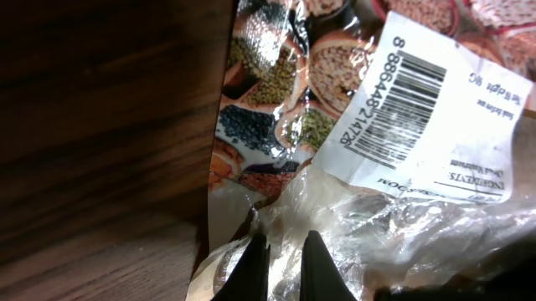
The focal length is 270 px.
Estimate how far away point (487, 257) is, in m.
0.125
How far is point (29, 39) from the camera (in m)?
0.037
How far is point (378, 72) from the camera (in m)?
0.066
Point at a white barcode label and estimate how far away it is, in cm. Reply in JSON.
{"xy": [417, 143], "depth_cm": 7.8}
